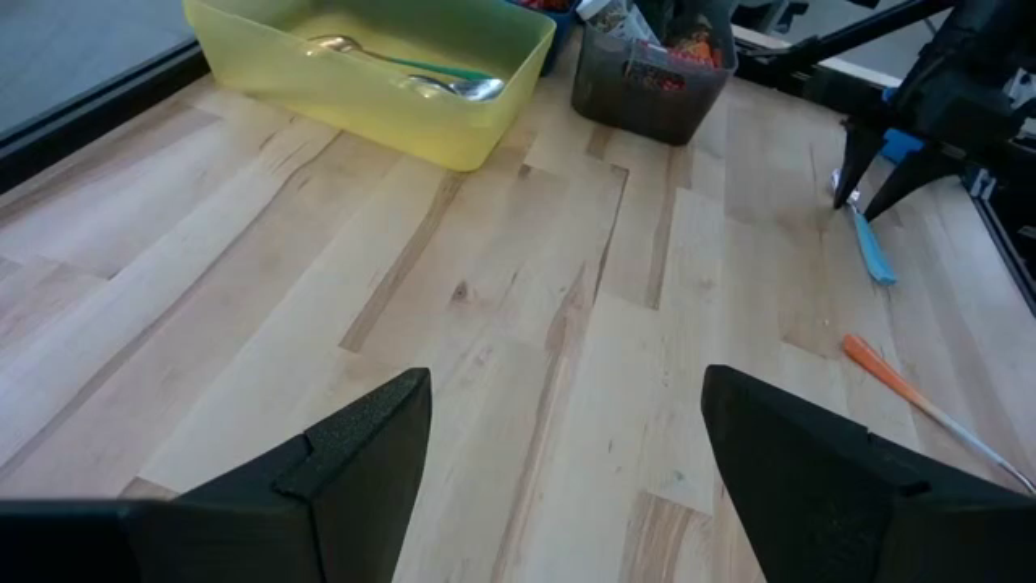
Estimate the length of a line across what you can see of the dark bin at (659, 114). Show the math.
True span ≈ 13.0 cm
Edges: (581, 53), (726, 82)
Span in pixels = √((726 - 581)² + (82 - 53)²) = 148 px
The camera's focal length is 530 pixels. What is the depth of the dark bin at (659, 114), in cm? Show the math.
Distance from the camera = focal length × true span / span in pixels = 530 × 13.0 / 148 = 46.6 cm
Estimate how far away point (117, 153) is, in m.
0.353
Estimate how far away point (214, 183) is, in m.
0.352
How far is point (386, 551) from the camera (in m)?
0.082
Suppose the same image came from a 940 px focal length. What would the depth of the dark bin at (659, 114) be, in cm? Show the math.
Distance from the camera = focal length × true span / span in pixels = 940 × 13.0 / 148 = 82.6 cm
